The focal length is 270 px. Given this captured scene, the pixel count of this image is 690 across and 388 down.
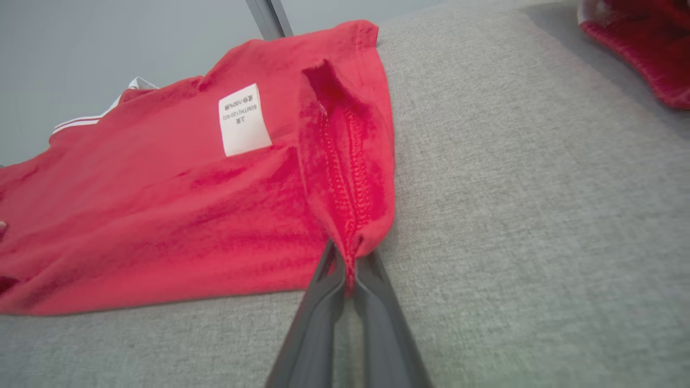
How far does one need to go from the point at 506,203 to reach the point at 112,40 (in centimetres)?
83.6

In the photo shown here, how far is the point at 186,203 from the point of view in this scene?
134 mm

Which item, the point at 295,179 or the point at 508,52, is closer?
the point at 295,179

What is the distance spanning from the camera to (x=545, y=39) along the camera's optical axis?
6.14 inches

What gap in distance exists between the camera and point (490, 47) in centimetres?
16.7

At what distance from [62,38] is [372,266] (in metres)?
0.898

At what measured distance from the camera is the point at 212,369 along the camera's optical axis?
3.64 inches

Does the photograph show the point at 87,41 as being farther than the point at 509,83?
Yes

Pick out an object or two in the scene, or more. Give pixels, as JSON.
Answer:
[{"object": "red hem", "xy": [350, 178]}]

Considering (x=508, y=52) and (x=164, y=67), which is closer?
(x=508, y=52)

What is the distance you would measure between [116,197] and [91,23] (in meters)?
0.680

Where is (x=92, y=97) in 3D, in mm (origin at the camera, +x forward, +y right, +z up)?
(674, -643, 300)

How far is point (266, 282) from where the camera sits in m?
0.102

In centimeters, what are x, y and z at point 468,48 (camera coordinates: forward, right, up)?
(17.3, 8.4, 10.9)

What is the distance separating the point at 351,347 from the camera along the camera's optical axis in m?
0.083

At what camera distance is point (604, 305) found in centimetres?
7.1

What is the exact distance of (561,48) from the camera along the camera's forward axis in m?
0.146
